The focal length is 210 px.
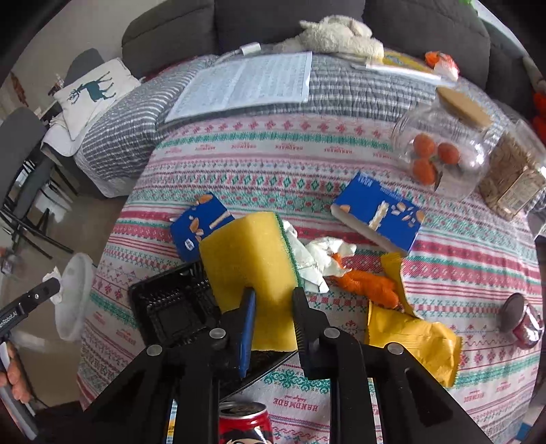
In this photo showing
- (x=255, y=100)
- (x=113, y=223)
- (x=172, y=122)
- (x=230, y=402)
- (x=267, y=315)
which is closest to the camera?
(x=267, y=315)

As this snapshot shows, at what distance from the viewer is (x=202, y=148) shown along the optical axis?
31.7 centimetres

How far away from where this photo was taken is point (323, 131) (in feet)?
0.936

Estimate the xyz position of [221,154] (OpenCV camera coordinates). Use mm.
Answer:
(-83, -134, 302)

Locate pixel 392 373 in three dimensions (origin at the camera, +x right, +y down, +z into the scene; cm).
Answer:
(3.8, 4.3, 5.1)

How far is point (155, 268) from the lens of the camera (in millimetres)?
233

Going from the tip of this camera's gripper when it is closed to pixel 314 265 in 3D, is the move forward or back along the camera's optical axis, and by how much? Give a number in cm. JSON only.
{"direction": "forward", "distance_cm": 2.8}

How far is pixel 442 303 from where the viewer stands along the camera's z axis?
0.161 meters

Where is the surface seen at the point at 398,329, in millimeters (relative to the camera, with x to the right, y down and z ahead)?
(105, 75, 144)

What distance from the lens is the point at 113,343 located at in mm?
191

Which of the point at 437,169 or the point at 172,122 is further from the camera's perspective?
the point at 172,122

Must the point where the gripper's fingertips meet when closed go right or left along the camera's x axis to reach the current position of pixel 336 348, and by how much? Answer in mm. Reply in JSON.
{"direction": "right", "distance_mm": 21}

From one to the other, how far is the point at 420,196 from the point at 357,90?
215 millimetres

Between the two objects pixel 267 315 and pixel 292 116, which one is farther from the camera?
pixel 292 116

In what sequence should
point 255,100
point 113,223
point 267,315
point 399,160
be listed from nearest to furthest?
point 267,315 → point 399,160 → point 255,100 → point 113,223

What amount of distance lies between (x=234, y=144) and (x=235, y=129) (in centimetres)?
3.6

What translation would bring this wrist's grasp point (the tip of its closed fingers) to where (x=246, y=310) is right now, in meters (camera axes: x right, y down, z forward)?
(-0.014, -0.004, -0.038)

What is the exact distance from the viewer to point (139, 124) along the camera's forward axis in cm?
39.2

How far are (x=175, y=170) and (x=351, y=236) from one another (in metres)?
0.284

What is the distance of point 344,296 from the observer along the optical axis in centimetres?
18.7

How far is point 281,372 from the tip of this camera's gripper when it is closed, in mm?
91

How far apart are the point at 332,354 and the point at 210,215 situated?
0.201m

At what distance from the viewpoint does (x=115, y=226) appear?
0.289m

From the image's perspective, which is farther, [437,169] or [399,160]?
[399,160]

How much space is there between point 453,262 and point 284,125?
0.308 meters

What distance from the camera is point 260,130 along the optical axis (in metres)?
0.307

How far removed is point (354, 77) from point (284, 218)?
11.94 inches
